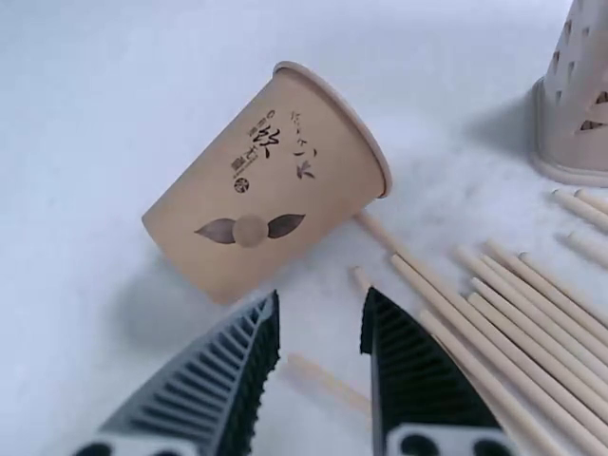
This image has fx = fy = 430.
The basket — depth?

Approx. 153 millimeters.

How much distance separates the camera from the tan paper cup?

Approx. 141 millimeters.

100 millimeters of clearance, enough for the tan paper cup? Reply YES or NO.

YES.

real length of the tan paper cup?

Approx. 77 millimeters.

